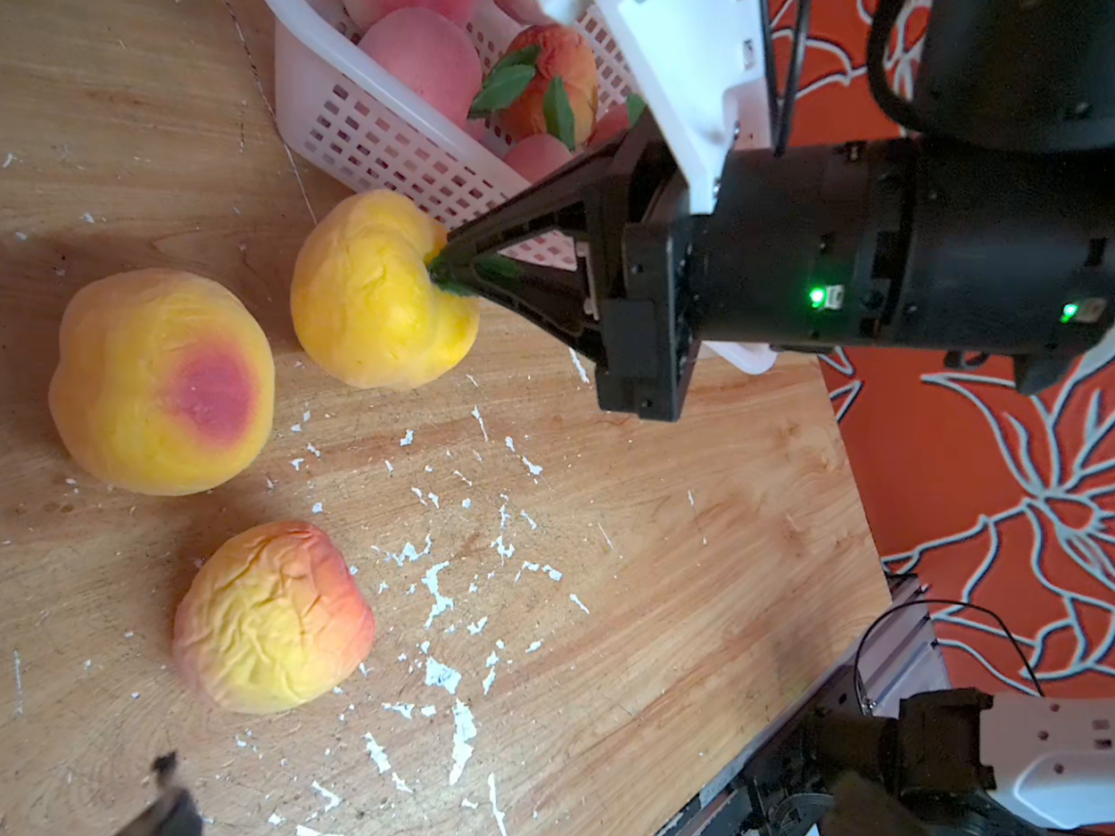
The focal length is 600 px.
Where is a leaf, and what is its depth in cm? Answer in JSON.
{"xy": [561, 119], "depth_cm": 35.5}
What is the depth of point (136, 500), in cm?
25.3
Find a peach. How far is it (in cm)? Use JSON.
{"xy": [276, 620], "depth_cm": 21.4}
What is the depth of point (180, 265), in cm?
28.2
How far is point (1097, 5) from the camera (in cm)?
12.3
